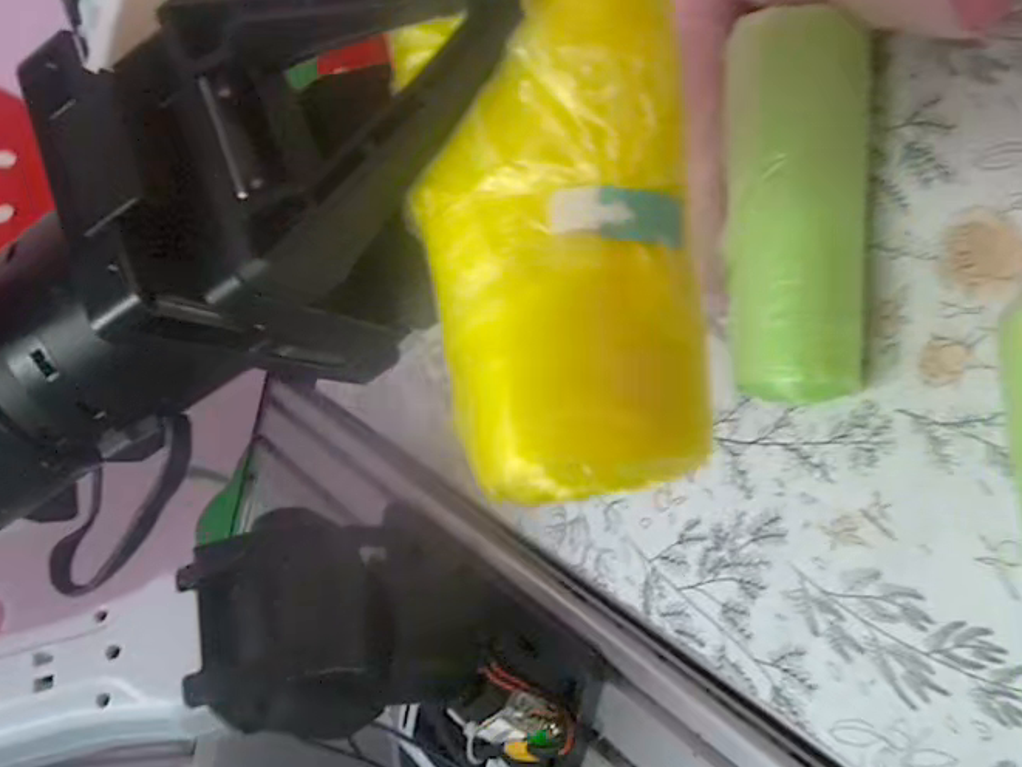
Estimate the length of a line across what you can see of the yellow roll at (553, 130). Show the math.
Real size ~ 4.7 cm
Endpoints: (446, 145), (681, 113)
Size in pixels = sqrt((681 - 446)**2 + (145 - 113)**2) = 237 px
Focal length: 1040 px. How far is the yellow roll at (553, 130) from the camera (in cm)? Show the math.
Depth = focal length * real size / size in pixels = 1040 * 4.7 / 237 = 20.6 cm
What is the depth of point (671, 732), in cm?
44.0
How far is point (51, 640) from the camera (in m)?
0.436
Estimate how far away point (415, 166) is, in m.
0.211
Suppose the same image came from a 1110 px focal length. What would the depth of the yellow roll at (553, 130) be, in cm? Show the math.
Depth = focal length * real size / size in pixels = 1110 * 4.7 / 237 = 22.0 cm
